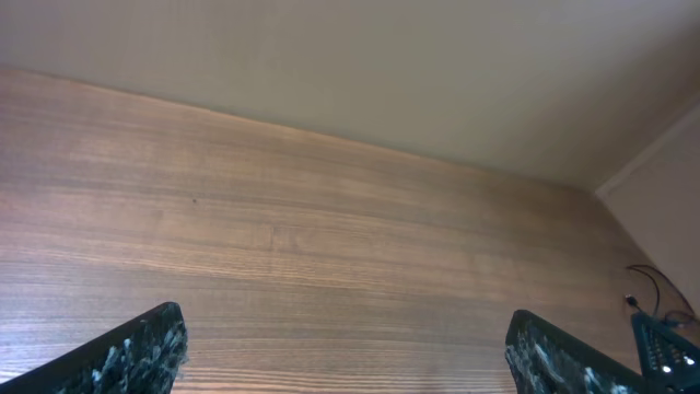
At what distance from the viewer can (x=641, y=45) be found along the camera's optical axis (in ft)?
2.427

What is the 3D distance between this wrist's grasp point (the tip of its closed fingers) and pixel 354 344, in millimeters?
417

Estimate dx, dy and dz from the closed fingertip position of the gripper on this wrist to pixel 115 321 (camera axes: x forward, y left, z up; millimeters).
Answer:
(305, 267, -106)

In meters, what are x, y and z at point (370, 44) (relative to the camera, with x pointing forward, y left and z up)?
(0.673, -0.037, 0.292)

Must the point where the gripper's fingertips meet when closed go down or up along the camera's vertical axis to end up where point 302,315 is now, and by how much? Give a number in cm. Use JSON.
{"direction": "down", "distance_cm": 12.6}

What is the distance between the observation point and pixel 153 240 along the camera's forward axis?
484 millimetres

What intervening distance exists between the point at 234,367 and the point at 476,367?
13.38 inches

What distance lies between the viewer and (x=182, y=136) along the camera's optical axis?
0.642 meters

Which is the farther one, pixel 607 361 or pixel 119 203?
pixel 119 203

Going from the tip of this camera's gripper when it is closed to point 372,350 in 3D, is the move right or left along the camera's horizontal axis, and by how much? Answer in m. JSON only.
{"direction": "right", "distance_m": 0.030}

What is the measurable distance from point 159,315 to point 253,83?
0.686m

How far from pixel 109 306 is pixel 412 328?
1.299 feet

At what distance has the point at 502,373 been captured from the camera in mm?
524

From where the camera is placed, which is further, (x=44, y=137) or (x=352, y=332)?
(x=44, y=137)

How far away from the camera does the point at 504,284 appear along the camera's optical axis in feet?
2.164

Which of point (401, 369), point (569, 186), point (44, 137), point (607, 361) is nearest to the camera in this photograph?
point (607, 361)

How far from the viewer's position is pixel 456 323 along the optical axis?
558mm

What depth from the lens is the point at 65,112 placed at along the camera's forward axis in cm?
58.7

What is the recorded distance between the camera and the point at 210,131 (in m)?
0.675

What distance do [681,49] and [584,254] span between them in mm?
484

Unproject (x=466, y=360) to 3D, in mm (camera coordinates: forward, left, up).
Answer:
(519, -170, -239)

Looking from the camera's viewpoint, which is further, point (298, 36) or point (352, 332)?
point (298, 36)

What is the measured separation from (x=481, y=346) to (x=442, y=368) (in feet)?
0.289

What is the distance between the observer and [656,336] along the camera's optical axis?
37.0cm

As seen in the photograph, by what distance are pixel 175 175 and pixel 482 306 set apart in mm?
555

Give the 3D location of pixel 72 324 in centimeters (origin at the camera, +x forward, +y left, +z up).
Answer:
(38.5, 30.5, -13.8)

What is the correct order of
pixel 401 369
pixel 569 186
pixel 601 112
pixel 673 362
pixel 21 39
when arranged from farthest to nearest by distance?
1. pixel 569 186
2. pixel 601 112
3. pixel 21 39
4. pixel 401 369
5. pixel 673 362
